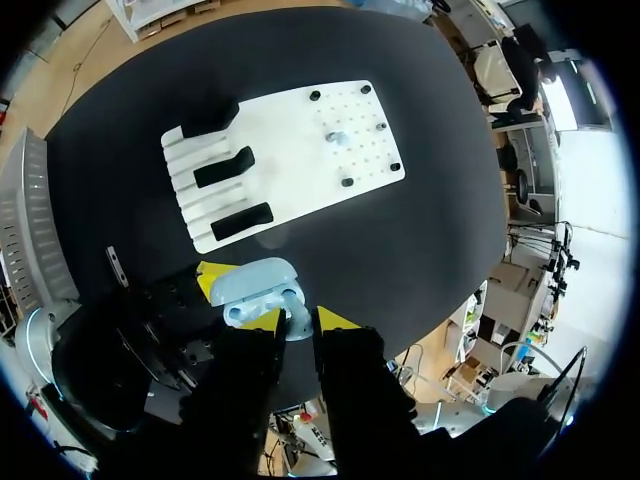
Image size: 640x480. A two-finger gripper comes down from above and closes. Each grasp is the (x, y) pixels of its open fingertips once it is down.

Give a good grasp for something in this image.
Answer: [[235, 202], [248, 238]]

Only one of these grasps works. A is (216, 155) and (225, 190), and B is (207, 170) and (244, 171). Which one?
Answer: A

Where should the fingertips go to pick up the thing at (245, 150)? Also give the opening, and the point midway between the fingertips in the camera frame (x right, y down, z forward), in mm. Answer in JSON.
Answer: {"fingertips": [[219, 153], [231, 188]], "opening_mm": 43, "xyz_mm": [-89, -69, 212]}

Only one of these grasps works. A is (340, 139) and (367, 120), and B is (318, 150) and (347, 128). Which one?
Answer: B

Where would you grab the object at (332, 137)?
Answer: [[330, 156], [340, 128]]

